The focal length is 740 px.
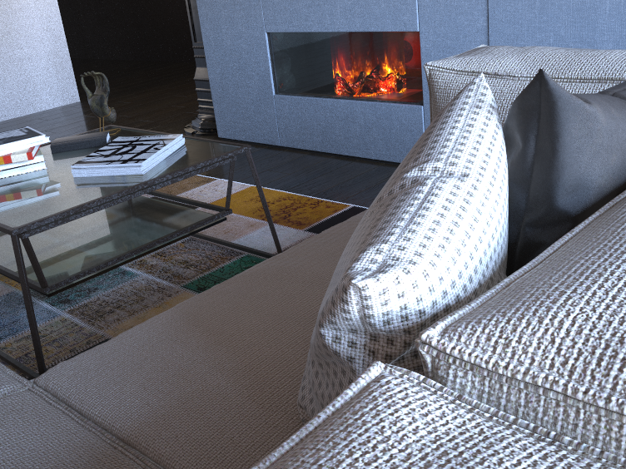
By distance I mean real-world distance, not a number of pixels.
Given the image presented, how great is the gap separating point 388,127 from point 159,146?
1290mm

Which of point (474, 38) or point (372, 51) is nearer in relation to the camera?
point (474, 38)

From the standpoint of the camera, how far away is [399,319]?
66 centimetres

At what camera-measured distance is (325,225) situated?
103 inches

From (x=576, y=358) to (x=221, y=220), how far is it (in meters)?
1.78

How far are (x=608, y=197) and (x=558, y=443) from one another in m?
0.55

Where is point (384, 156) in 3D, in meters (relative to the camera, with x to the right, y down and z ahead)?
(0.31, -0.34, 3.26)

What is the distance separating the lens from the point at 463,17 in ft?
9.06

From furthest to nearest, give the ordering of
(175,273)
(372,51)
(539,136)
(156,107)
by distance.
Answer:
1. (156,107)
2. (372,51)
3. (175,273)
4. (539,136)

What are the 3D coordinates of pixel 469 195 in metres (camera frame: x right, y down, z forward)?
(0.16, -0.04, 0.77)

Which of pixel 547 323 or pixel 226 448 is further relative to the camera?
pixel 226 448

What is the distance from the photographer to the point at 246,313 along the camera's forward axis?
4.02 ft

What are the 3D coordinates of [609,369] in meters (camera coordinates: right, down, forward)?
(0.21, 0.09, 0.52)

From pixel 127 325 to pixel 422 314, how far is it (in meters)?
1.55

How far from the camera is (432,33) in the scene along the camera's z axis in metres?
2.88

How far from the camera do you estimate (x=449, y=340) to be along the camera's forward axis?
0.59m

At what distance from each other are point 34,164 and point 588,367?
1.98 m

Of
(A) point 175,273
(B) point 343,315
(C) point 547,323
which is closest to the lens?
(C) point 547,323

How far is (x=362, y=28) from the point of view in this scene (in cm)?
309

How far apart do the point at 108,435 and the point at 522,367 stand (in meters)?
0.66

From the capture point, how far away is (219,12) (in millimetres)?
3666

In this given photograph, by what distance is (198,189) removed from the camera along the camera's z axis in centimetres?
319
